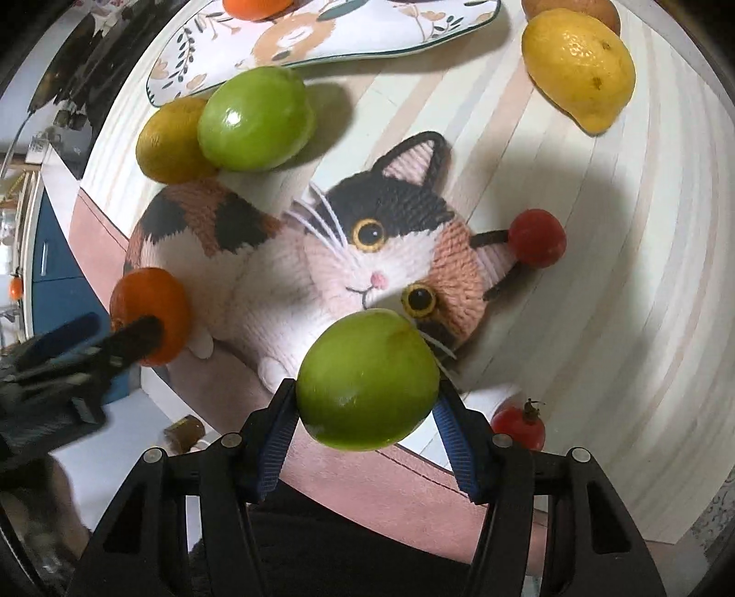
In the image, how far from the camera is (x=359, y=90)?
0.12m

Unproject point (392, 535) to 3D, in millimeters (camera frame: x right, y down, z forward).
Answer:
(19, 157, 155)

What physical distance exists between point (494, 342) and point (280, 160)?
133mm

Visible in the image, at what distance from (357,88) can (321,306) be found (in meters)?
0.12

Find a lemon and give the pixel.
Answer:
(579, 69)

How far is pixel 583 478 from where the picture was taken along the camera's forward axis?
0.05 metres

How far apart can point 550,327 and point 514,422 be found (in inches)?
1.92

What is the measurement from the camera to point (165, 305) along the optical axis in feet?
0.44

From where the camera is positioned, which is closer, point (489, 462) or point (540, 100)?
point (489, 462)

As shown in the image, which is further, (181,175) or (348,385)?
(181,175)

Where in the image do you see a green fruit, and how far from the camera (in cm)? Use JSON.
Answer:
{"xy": [367, 380], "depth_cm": 8.9}

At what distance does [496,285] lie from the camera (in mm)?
122

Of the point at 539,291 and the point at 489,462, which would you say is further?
the point at 539,291

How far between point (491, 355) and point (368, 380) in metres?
0.07

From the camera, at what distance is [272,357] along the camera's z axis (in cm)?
15.3

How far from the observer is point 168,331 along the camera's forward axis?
0.443 ft

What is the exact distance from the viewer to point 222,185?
0.484 feet

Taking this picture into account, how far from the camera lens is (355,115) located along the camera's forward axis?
4.90 inches

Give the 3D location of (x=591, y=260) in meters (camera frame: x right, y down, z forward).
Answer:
(0.114, -0.026, 0.107)

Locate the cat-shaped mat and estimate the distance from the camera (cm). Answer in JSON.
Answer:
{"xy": [321, 257], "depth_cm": 13.9}
